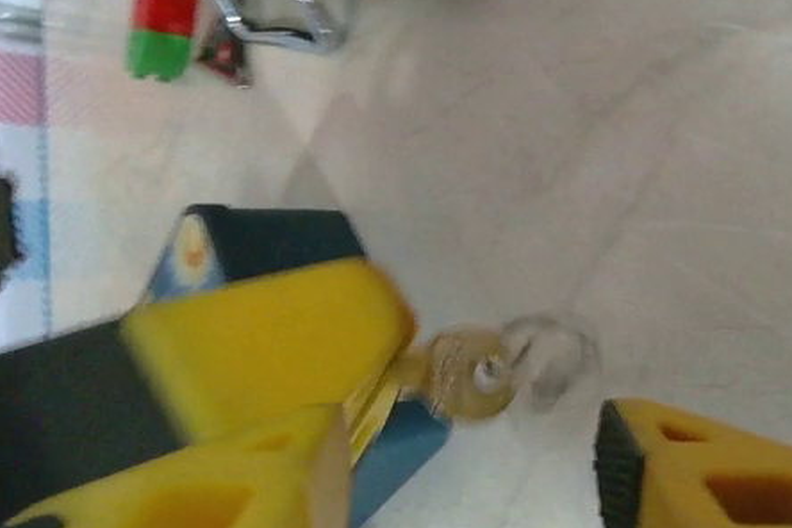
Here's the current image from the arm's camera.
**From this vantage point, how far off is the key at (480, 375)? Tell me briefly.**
Roughly 4.5 in.

